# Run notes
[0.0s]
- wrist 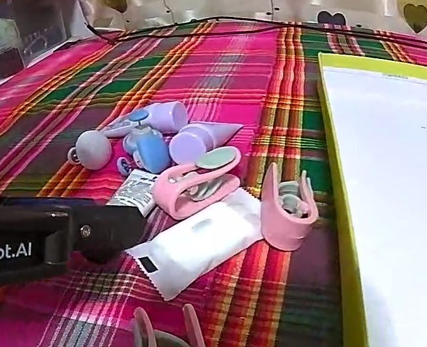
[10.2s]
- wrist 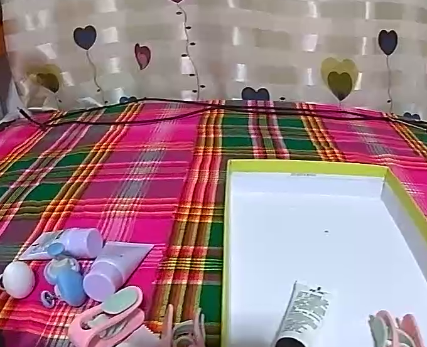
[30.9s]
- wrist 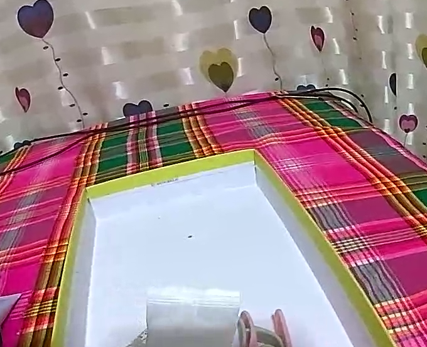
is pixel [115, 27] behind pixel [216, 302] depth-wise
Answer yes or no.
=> yes
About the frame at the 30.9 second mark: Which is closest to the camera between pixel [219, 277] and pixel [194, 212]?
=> pixel [219, 277]
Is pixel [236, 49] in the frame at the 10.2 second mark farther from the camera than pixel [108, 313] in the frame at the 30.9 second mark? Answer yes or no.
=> yes
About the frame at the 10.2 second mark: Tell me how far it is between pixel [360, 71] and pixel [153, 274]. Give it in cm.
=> 52.7 cm
